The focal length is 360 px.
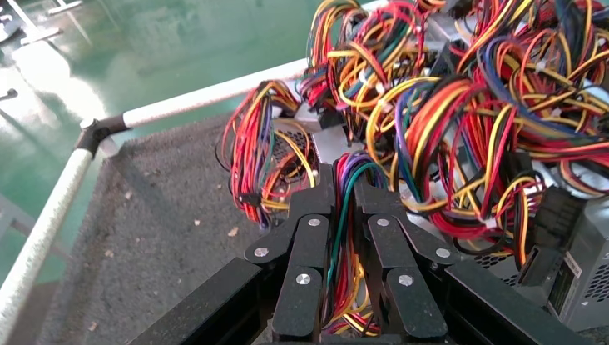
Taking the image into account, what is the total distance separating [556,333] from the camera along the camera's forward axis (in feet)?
0.246

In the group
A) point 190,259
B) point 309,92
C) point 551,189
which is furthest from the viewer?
point 190,259

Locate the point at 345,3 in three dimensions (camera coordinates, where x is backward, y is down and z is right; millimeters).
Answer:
(-437, -204, 50)

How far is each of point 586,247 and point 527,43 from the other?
0.151 meters

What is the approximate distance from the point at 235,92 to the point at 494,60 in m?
0.463

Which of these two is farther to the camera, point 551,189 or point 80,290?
point 80,290

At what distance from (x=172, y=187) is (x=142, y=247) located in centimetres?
10.1

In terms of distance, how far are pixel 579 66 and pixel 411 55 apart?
14.2 centimetres

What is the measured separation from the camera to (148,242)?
0.512 meters

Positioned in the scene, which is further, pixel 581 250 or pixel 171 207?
pixel 171 207

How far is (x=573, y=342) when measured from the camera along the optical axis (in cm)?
7.3

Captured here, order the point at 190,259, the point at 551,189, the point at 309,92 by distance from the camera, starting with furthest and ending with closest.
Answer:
the point at 190,259, the point at 309,92, the point at 551,189

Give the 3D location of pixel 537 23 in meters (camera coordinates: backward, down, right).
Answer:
(-0.282, -0.120, 0.189)

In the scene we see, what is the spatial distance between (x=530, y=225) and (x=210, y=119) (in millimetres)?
537

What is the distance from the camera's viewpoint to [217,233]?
493 mm

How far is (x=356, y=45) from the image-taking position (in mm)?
233

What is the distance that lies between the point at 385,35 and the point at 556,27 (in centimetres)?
16.3

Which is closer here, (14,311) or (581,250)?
(581,250)

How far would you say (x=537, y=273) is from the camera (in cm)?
21.6

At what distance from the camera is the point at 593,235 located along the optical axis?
9.11 inches

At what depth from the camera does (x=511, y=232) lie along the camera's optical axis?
220 mm

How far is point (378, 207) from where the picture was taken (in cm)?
13.2

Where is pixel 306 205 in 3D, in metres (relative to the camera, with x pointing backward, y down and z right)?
(-0.133, 0.012, 0.001)
